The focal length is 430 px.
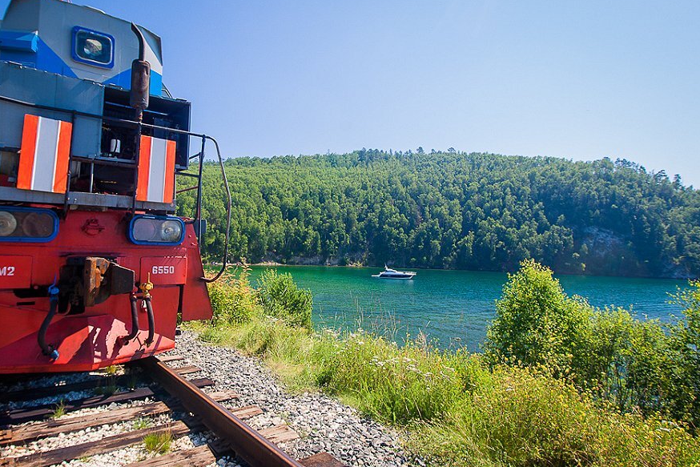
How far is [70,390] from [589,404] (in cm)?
539

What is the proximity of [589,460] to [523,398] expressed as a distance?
2.13 feet

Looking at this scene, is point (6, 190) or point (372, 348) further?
point (372, 348)

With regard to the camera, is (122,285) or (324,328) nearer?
(122,285)

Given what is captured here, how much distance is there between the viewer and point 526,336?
44.3 ft

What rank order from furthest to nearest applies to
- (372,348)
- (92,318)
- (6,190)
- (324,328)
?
(324,328) → (372,348) → (92,318) → (6,190)

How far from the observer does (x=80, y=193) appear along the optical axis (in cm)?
394

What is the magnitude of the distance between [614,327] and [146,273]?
12791 millimetres

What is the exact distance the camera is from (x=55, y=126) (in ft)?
12.3

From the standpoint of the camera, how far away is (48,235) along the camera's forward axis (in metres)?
3.82

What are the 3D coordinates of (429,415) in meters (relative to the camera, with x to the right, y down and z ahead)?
(0.78, 1.85, 4.55)

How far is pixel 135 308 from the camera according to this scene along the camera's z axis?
4.14 m

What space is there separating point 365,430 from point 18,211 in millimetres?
3789

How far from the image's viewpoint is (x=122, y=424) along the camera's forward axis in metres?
3.51

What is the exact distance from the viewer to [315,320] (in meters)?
23.1

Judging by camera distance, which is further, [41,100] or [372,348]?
[372,348]

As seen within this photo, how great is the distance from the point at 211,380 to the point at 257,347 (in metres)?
2.38

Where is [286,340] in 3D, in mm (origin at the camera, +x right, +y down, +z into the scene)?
(-1117, 1810, 7247)

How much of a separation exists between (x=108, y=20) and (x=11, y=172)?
106 inches

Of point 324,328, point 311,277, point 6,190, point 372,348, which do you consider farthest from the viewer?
point 311,277

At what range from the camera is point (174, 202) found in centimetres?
471

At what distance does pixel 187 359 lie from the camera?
552 cm

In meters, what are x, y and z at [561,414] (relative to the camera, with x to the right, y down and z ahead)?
(1.89, 1.65, 4.23)
